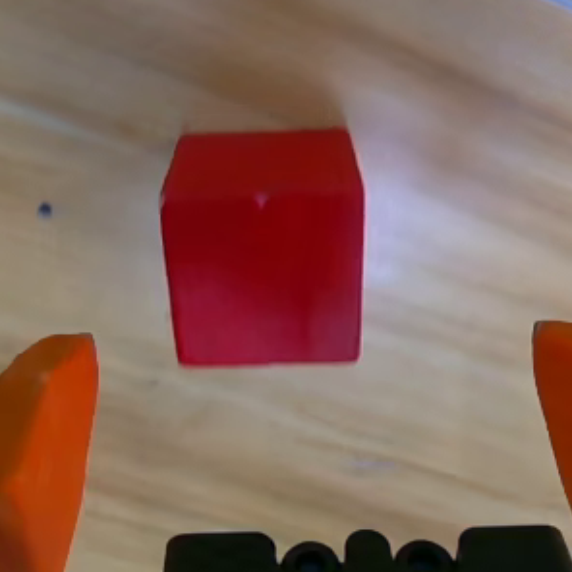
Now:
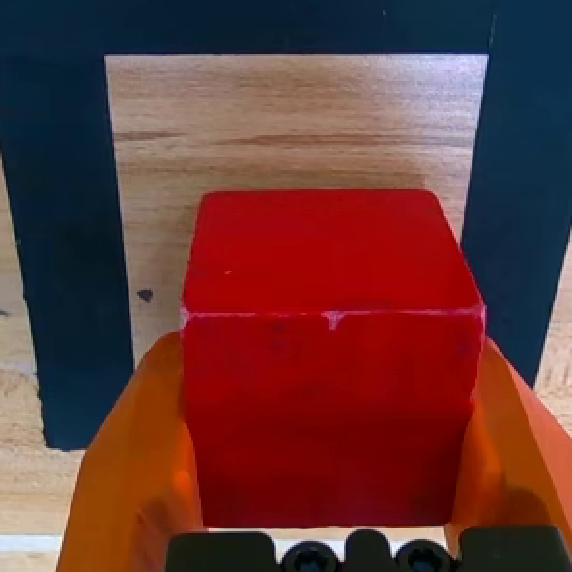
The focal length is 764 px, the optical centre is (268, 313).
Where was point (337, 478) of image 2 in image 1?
out of view
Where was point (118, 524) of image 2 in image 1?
on the gripper
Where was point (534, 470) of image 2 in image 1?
on the gripper
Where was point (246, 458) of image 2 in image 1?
out of view
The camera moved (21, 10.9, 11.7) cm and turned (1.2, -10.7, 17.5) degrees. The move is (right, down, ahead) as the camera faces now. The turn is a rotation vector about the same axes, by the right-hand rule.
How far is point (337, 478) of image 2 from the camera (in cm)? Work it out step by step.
In image 1: out of view, so can't triangulate
Estimated depth ≈ 11.6 cm
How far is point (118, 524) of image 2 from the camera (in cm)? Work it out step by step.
In image 1: it moves with the camera, so can't triangulate
Estimated depth ≈ 9.5 cm
